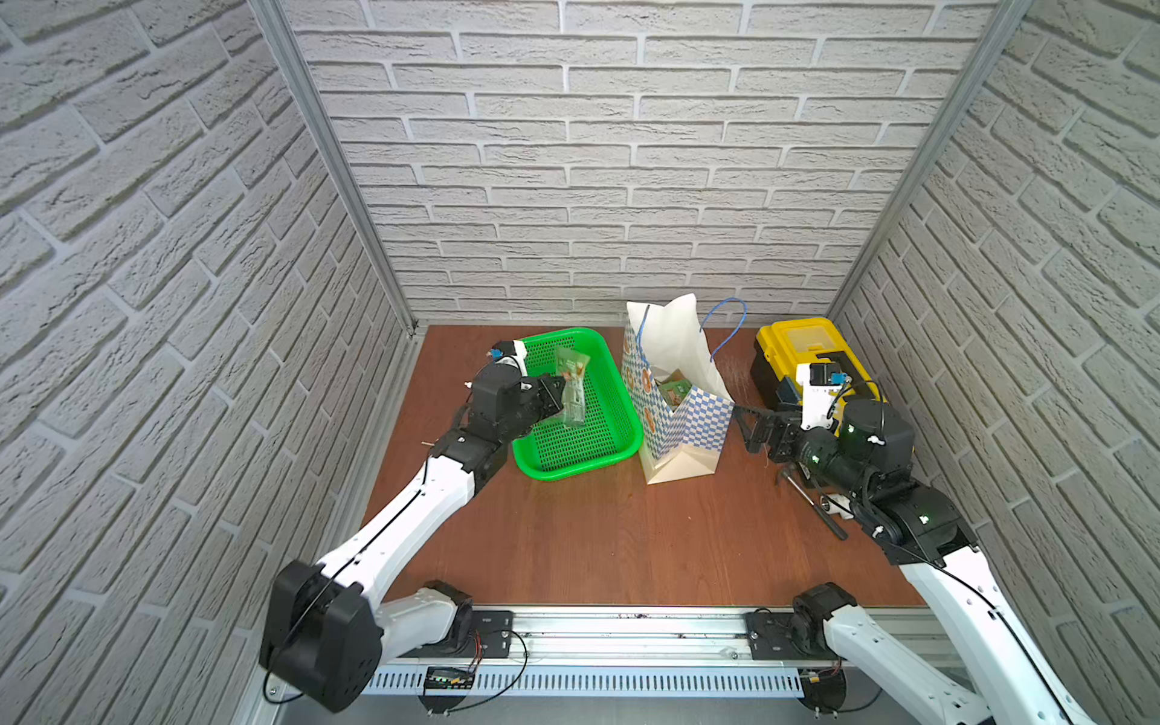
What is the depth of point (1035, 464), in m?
0.670
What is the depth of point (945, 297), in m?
0.842
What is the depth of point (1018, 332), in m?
0.695
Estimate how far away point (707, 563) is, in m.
0.847
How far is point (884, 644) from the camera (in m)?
0.576
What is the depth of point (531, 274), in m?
1.135
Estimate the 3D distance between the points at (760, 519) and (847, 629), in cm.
27.9
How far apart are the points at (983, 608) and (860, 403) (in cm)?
21.9
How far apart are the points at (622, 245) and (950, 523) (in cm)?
83.1
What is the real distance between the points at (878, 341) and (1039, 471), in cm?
44.5
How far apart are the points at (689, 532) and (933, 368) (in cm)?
58.4
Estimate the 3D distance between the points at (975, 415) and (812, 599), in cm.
44.7
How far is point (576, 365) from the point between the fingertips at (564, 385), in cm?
8.8
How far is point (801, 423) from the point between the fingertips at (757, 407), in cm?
10.7
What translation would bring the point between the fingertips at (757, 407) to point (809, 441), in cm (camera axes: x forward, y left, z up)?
-11.2, -2.9, -3.5
